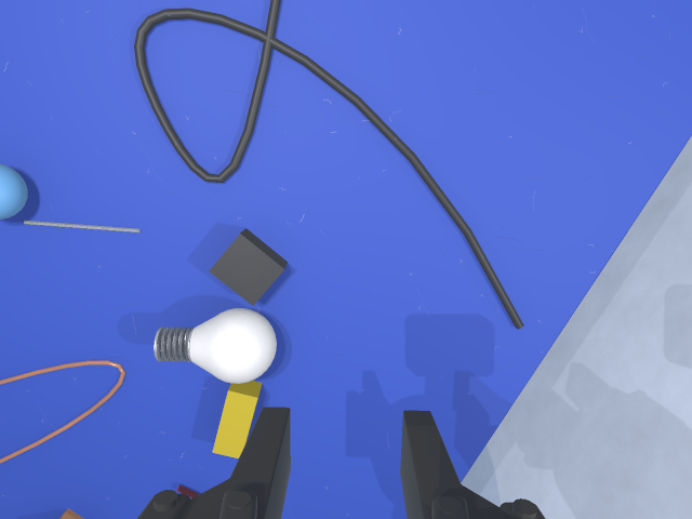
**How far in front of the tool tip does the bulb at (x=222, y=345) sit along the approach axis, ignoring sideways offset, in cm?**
18 centimeters

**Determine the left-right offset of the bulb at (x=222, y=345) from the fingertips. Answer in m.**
Left: 0.09 meters

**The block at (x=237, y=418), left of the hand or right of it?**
Left

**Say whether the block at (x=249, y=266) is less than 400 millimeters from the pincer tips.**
Yes

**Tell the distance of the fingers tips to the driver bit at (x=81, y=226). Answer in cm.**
31 centimeters

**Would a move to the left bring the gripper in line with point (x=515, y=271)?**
No

